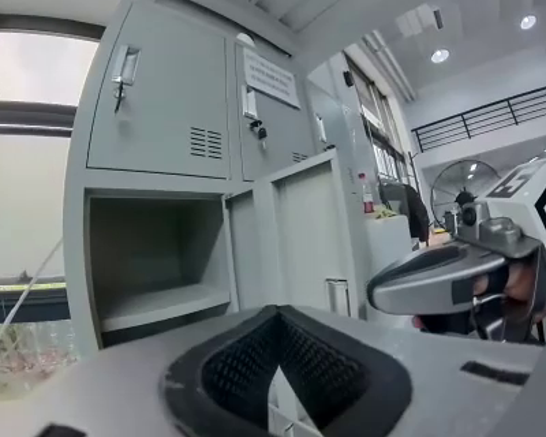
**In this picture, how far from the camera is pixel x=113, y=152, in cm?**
27.4 centimeters

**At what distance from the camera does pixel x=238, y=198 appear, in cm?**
41.0 centimeters

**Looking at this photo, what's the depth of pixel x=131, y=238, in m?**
0.593 meters

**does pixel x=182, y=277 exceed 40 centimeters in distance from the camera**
yes

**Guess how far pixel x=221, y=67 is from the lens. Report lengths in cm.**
43.4 centimeters

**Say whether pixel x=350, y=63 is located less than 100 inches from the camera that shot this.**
no

